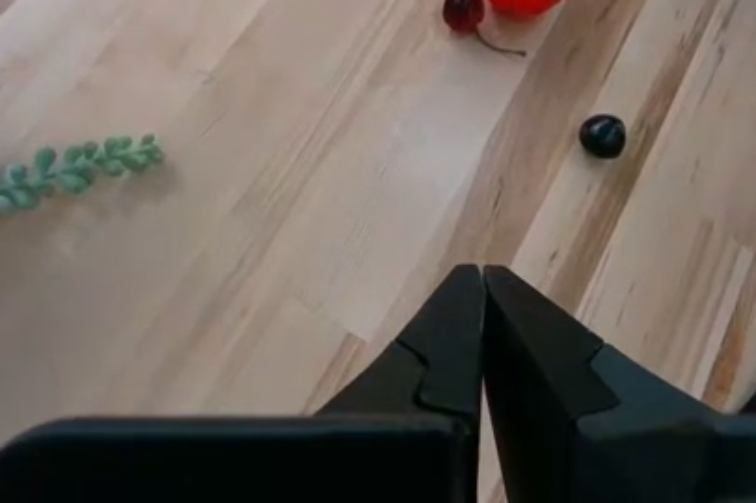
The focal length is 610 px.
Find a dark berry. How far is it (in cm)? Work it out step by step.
Position in the image: (600, 136)
Edge pixels: (578, 136), (626, 136)
Apparent size = 626 - 578 = 48 px
Actual size ≈ 2.6 cm
Distance from the camera = focal length · actual size / apparent size = 610 · 2.6 / 48 = 33.0 cm
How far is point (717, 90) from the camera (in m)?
0.379
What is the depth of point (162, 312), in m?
0.265
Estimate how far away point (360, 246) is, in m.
0.296
